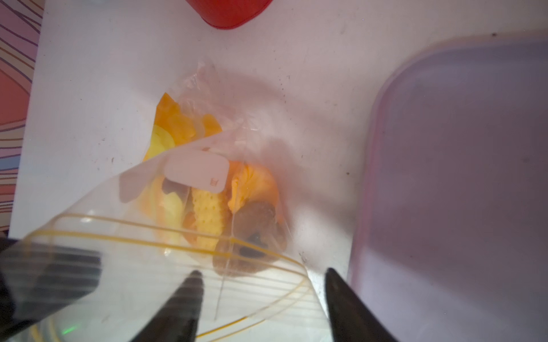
Distance from the claw tips to the lilac tray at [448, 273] is estimated at 109 millimetres.
In the gripper's forward direction, the gap from the tips to the red cup measures 145 millimetres.
The horizontal offset in the image from the tool tip to the red cup is 38 millimetres left.
